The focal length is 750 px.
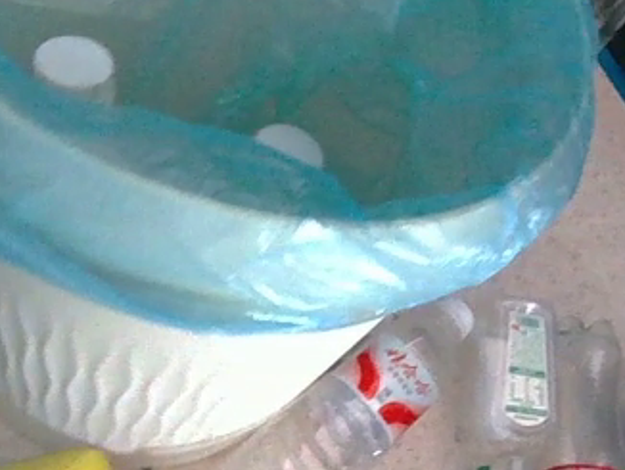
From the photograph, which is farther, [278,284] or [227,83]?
[227,83]

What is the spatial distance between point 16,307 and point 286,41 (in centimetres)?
17.6

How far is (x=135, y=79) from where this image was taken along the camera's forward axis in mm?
361

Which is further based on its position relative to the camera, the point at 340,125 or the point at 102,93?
the point at 340,125

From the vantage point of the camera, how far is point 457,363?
53.8 cm

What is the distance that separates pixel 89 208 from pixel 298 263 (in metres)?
0.05

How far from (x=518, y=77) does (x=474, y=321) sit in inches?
10.22

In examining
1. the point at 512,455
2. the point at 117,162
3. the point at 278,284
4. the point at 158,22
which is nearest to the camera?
the point at 117,162

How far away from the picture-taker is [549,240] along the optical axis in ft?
2.10

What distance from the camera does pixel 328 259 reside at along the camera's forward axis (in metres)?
0.21

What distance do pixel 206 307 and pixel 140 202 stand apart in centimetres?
4.3

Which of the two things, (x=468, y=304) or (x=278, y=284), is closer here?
(x=278, y=284)

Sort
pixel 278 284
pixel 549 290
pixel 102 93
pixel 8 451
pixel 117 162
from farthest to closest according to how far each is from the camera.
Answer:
1. pixel 549 290
2. pixel 8 451
3. pixel 102 93
4. pixel 278 284
5. pixel 117 162

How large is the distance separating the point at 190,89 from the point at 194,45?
0.02 metres

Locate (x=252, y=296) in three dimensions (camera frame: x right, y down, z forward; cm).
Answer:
(-1.6, 1.7, 21.7)

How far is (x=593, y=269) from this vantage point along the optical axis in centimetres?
63.8

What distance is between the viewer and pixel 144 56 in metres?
0.36

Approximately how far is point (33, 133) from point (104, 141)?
1.6cm

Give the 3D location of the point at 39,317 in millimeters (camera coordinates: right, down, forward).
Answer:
(-95, 29, 281)

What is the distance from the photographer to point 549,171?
0.24 meters

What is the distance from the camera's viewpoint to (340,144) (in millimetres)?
383

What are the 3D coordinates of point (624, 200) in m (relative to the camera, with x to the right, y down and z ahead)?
(0.306, -0.034, 0.699)

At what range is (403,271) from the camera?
0.717 feet
